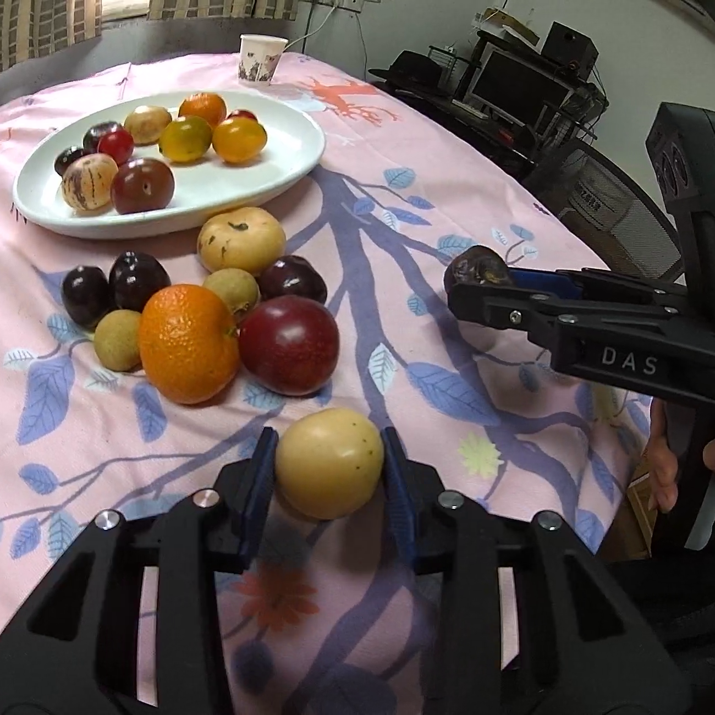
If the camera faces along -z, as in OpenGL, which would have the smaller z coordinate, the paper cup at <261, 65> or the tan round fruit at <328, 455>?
the paper cup
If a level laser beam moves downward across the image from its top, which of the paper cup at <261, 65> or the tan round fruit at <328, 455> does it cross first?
the paper cup
